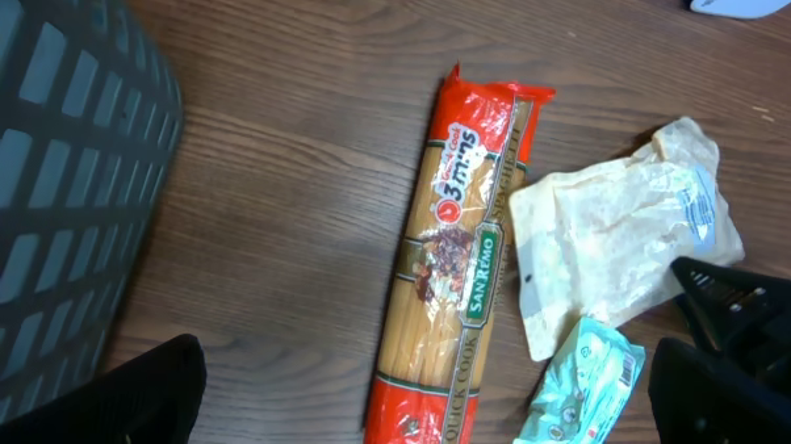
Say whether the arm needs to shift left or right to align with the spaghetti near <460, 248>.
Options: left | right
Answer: right
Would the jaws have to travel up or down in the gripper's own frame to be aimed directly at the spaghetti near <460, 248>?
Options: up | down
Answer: down
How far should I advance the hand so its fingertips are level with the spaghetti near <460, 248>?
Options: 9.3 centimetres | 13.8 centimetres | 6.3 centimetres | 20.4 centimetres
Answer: 20.4 centimetres
